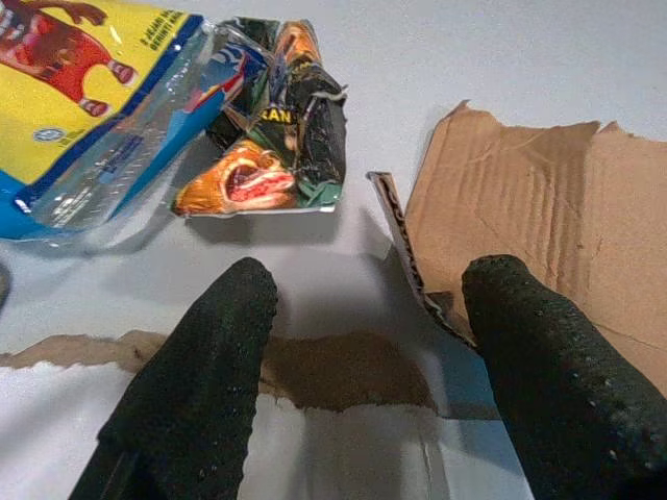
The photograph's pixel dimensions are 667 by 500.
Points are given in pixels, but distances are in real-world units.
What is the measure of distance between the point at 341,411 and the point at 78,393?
0.064 m

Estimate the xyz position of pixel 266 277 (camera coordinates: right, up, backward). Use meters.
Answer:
(-0.016, -0.006, -0.099)

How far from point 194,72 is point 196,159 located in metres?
0.031

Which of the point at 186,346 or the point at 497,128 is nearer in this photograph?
the point at 186,346

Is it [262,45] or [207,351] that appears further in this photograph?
[262,45]

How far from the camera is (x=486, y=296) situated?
8.9 centimetres

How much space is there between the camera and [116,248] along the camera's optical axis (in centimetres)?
12.9

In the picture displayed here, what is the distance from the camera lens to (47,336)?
111mm

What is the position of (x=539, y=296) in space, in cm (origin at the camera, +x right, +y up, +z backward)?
(3.8, -0.8, -7.6)

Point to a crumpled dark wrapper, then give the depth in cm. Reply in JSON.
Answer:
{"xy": [280, 135], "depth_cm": 12.3}

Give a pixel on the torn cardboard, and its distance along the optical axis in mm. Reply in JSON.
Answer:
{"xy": [542, 207], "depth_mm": 153}

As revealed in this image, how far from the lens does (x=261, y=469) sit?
0.097m

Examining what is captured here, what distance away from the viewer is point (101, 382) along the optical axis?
0.104m

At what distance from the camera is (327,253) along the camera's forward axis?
138 mm

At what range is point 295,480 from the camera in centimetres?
9.7

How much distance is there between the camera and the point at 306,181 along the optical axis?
116 millimetres

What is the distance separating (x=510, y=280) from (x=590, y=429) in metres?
0.032

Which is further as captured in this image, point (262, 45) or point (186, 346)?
point (262, 45)

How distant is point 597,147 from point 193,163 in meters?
0.160
